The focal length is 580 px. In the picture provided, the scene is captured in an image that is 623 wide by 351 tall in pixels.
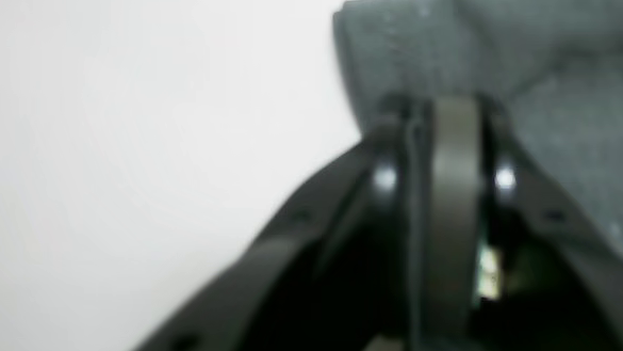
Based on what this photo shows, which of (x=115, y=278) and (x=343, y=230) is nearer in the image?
(x=343, y=230)

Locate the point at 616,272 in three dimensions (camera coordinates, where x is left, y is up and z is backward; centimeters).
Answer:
(-3.8, -1.2, -6.8)

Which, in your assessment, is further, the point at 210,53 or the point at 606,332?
the point at 210,53

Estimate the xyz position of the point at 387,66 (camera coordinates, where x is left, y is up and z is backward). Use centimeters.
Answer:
(-1.6, 2.2, -11.7)

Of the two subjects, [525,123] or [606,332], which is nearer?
[606,332]

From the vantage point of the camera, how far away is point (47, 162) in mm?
140

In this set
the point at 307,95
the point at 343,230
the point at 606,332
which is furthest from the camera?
the point at 307,95

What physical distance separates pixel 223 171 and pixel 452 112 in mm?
56

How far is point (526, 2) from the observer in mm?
111

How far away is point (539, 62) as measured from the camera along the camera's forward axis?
108 millimetres

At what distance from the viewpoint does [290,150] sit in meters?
0.13

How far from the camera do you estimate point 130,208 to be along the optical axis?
0.14 meters

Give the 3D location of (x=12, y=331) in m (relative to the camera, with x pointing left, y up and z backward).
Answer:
(0.068, -0.036, -0.154)

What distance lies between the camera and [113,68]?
13.1 cm

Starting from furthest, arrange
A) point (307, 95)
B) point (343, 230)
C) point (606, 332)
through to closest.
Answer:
point (307, 95), point (343, 230), point (606, 332)

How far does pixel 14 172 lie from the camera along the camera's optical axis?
0.465 feet

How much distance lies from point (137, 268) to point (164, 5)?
5.9 centimetres

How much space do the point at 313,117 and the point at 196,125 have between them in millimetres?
25

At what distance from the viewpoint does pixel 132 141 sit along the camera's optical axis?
0.14 meters

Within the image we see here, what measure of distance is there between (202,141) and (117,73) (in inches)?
0.86

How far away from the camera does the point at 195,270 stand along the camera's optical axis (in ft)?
0.46

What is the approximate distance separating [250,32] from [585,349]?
8.9cm
